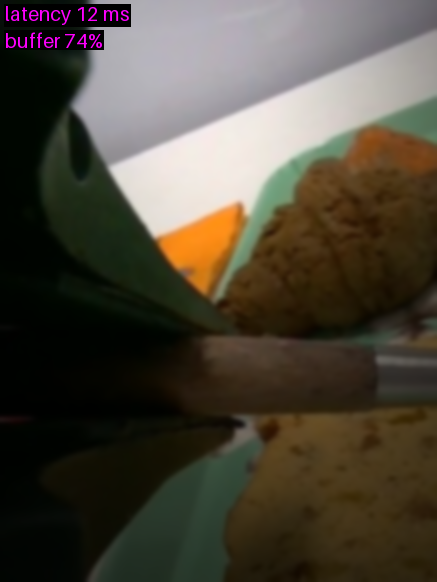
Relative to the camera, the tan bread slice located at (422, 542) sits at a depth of 5.5 in.
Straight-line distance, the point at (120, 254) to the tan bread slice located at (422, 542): 3.4 in.
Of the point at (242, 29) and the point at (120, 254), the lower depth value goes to the point at (120, 254).
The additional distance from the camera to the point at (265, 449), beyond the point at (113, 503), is 4.1 in.
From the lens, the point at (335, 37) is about 31.2 in away.
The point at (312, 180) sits 11.1 in from the camera.
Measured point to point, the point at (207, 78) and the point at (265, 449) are 27.7 in apart.
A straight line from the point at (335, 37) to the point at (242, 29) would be 3.7 in long.
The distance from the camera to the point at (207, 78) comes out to 33.3 in.
